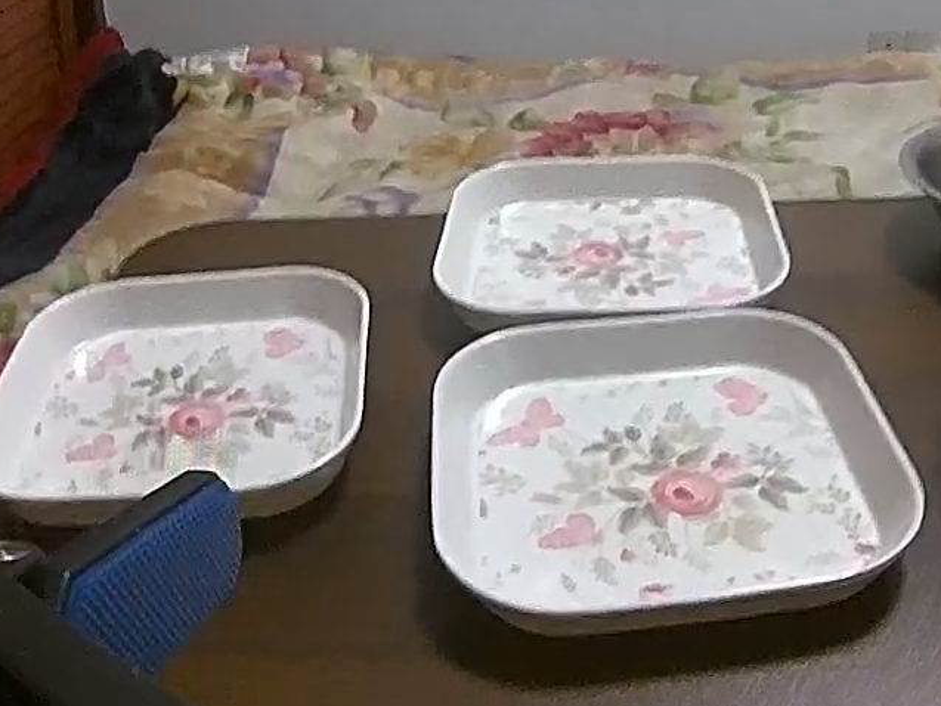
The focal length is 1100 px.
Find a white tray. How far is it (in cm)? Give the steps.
Location: (619, 473)
Edges: (431, 487), (904, 453)
Apparent span = √((904 - 431)² + (487 - 453)²) = 474 px
Physical span ≈ 15.3 cm
Depth = focal length · physical span / apparent span = 1100 · 15.3 / 474 = 35.5 cm
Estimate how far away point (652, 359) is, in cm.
41.1
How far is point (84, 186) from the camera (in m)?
1.115
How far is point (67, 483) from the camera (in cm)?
35.3
